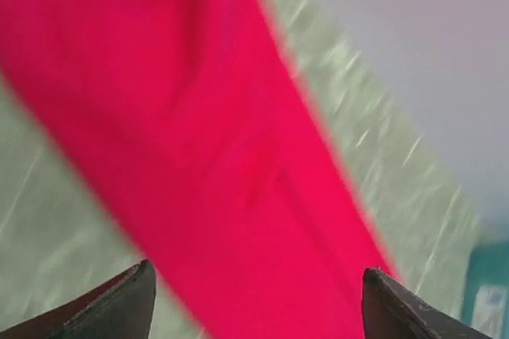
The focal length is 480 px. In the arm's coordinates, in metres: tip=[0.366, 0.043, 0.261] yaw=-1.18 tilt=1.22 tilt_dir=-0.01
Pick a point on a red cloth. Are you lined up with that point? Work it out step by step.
Red cloth: pixel (140, 54)
Going straight down, the gripper lands at: (3, 283)
Gap right in the image ≈ 0.075 m
Gap up in the image ≈ 0.181 m
Image right, in the arm's axes = (cos(yaw), sin(yaw)) = (cos(-1.18), sin(-1.18)) = (0.381, -0.925)
Image up, in the arm's axes = (-sin(yaw), cos(yaw)) = (0.925, 0.381)
Move = gap right * image right + gap up * image up = 0.075 * (0.381, -0.925) + 0.181 * (0.925, 0.381) = (0.196, 0.000) m
Goal = tip + move = (0.366, 0.043) + (0.196, 0.000) = (0.562, 0.043) m
Distance to move = sqrt(0.196^2 + 0.000^2) = 0.196 m
Lined up (within 0.02 m)? 0.196 >= 0.02, so no
